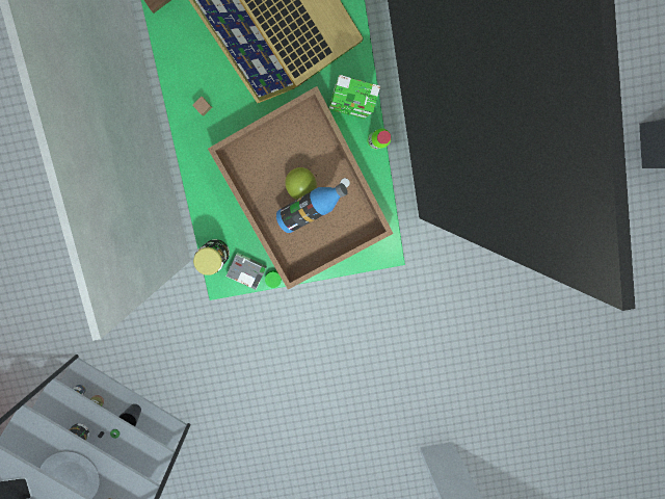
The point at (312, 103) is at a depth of 119.7 centimetres.
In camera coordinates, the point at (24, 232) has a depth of 200.0 centimetres.
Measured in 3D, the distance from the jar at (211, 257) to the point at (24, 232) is 137.8 centimetres.
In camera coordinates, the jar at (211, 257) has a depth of 112.6 centimetres.
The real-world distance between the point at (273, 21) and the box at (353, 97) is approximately 30.5 centimetres.
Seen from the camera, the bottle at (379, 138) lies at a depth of 110.7 centimetres.
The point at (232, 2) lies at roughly 110.0 centimetres from the camera.
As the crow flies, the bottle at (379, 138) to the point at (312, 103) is 21.5 centimetres.
